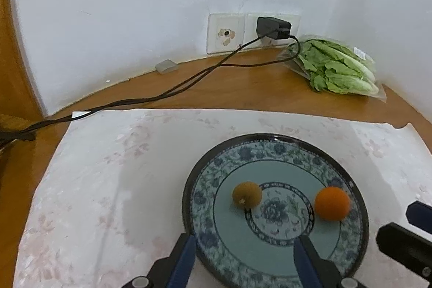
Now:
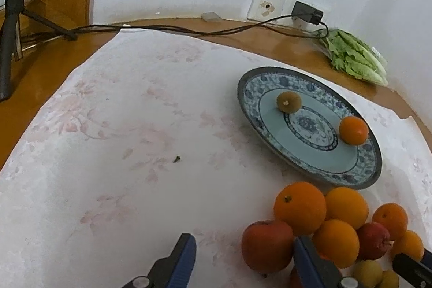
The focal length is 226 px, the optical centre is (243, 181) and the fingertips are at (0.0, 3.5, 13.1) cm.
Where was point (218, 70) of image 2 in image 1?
[170, 159]
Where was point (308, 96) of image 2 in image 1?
[277, 162]
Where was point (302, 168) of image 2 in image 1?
out of view
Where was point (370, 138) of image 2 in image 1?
[356, 200]
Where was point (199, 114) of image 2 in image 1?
[151, 239]
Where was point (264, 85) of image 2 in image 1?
[220, 171]
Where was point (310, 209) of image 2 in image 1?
out of view
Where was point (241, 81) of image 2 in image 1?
[188, 183]
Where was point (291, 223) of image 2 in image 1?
out of view
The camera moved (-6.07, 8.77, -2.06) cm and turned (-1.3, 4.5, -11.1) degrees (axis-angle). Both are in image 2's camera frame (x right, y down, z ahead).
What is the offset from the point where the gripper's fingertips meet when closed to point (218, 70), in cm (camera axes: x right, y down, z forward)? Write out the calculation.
Same point in image 1: (170, 159)
Lens distortion: too large to triangulate
Estimated depth ≈ 24.4 cm
Right of the camera ≈ -3.0 cm
Down from the camera ≈ -13.1 cm
Offset = (right, down, depth) - fingertips = (-3.0, -13.1, 24.4) - (0.0, 3.5, 13.1) = (-3.0, -16.6, 11.3) cm
If I closed now, would that point be between the fingertips? no
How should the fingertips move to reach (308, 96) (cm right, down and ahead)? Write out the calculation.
Same point in image 1: (277, 162)
Lens distortion: too large to triangulate
Estimated depth ≈ 26.4 cm
Right of the camera ≈ 8.2 cm
Down from the camera ≈ -10.8 cm
Offset = (right, down, depth) - fingertips = (8.2, -10.8, 26.4) - (0.0, 3.5, 13.1) = (8.2, -14.3, 13.3) cm
If I closed now, would that point be between the fingertips? no
